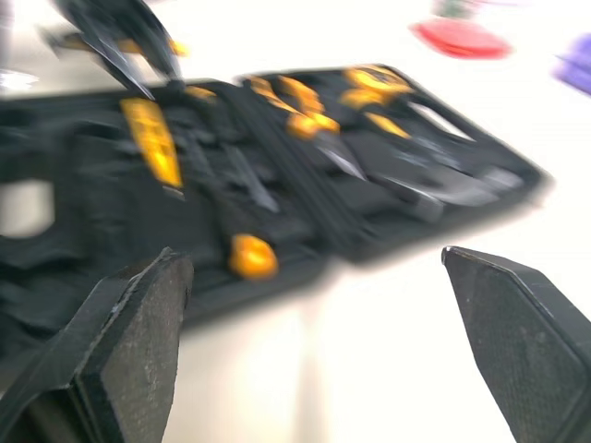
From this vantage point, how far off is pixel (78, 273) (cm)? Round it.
19 centimetres

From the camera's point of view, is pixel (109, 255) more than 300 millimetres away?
No

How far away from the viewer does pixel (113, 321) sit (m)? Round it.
0.06 metres

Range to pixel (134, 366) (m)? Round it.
0.06 metres

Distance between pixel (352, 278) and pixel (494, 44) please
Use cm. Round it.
53 centimetres

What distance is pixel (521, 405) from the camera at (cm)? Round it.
7 centimetres

